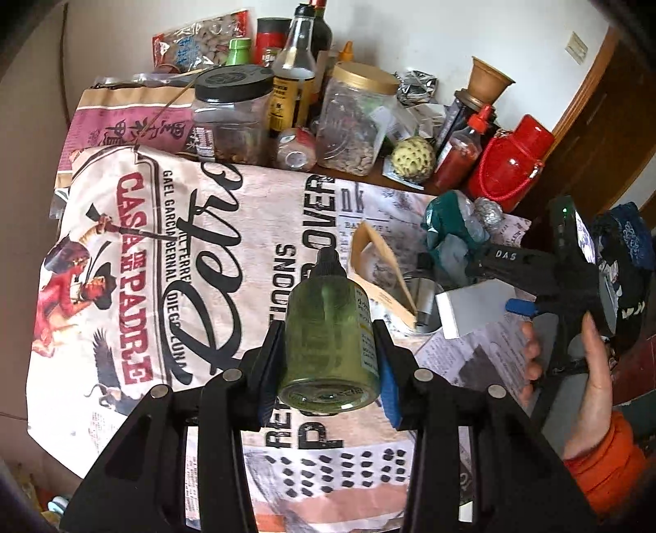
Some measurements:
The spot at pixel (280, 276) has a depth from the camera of 0.25 metres.
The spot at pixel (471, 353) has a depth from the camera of 0.24 metres.
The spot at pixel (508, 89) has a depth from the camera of 0.41 metres.
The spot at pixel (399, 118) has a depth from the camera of 0.37 metres.
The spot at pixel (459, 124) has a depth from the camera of 0.32 metres.
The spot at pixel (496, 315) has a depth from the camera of 0.24 metres.
